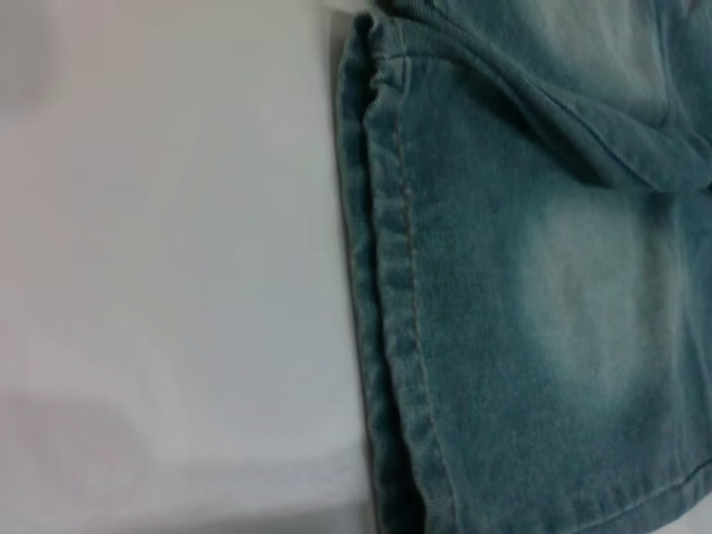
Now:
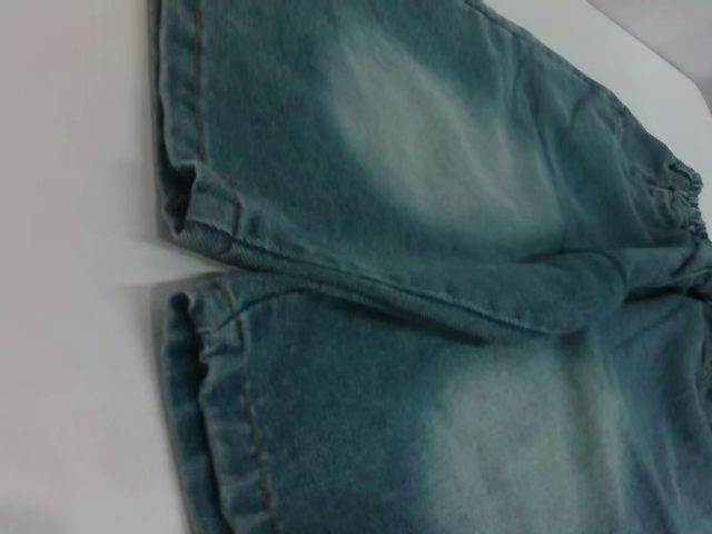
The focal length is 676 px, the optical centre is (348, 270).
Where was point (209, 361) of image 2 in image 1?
[379, 86]
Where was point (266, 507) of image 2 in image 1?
[405, 232]
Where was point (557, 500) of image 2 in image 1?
[621, 338]
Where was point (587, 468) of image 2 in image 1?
[649, 324]
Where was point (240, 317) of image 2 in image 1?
[406, 60]
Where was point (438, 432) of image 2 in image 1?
[538, 238]
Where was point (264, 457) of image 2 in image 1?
[408, 192]
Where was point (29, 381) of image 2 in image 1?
[239, 46]
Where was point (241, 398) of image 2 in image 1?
[395, 136]
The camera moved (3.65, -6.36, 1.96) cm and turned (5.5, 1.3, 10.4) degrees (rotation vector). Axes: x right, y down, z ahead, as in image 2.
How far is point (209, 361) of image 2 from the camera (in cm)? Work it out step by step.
Match in image 1: (379, 86)
Lens distortion: small
Without the rotation = (379, 86) rotated by (-5.5, -1.3, -10.4) degrees = (336, 153)
Shift in y = 153 − 361 = -208 px
Pixels from centre = 153 − 270 = -117 px
Depth = (focal length × move down − pixels from centre × move ahead) ÷ shift = (676 × (-6.36) − (-117) × 1.96) ÷ (-208) = (-4299.36 − (-229.32)) ÷ (-208) = -4070.04 ÷ (-208) = 19.6 cm
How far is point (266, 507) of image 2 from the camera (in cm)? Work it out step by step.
Match in image 1: (405, 232)
Lens distortion: small
Without the rotation = (405, 232) rotated by (-5.5, -1.3, -10.4) degrees = (388, 288)
Shift in y = 288 − 507 = -219 px
Pixels from centre = 288 − 270 = 18 px
Depth = (focal length × move down − pixels from centre × move ahead) ÷ shift = (676 × (-6.36) − 18 × 1.96) ÷ (-219) = (-4299.36 − 35.28) ÷ (-219) = -4334.64 ÷ (-219) = 19.8 cm
